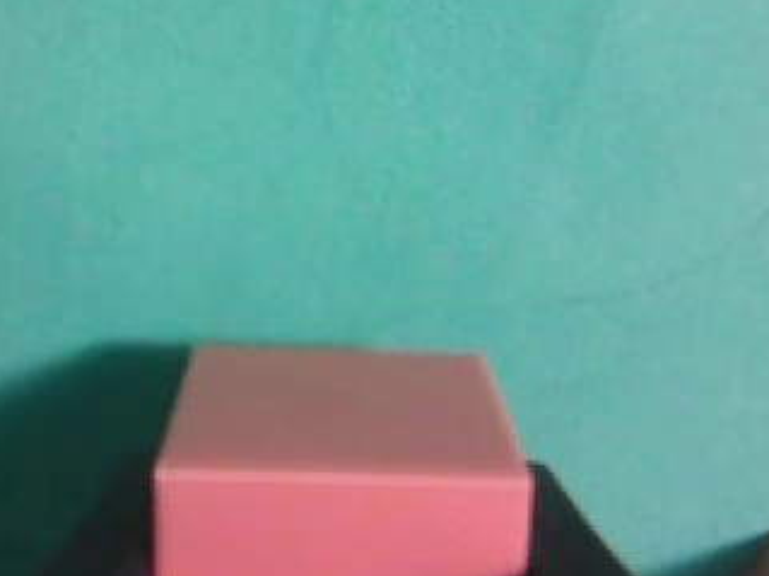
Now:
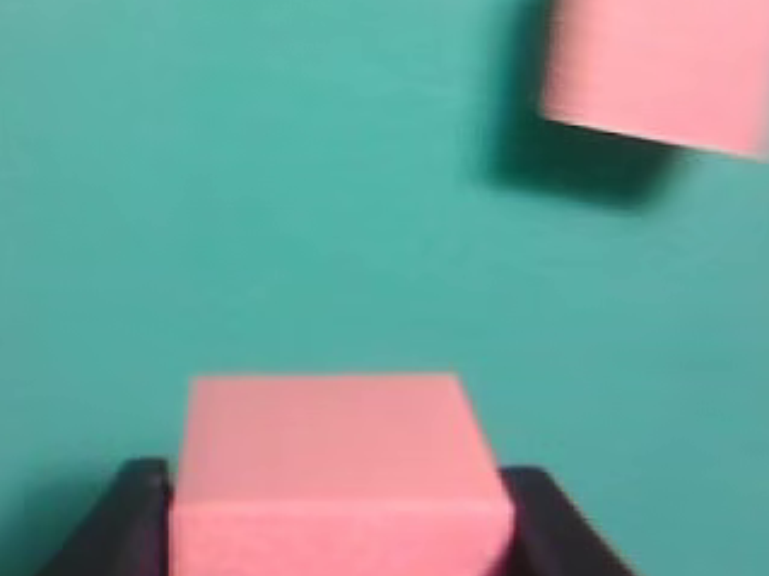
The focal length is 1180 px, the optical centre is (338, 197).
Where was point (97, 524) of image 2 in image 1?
on the gripper
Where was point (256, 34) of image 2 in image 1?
out of view
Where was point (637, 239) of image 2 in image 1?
out of view
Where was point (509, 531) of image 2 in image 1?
on the gripper
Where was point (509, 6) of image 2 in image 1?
out of view
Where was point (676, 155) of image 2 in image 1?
out of view
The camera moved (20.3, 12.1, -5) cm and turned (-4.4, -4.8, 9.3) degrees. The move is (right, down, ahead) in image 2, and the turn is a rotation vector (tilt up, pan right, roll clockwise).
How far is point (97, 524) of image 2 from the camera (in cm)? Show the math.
In image 1: it moves with the camera, so can't triangulate
Estimated depth ≈ 10.0 cm
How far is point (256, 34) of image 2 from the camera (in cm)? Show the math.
In image 1: out of view, so can't triangulate
Estimated depth ≈ 20.0 cm
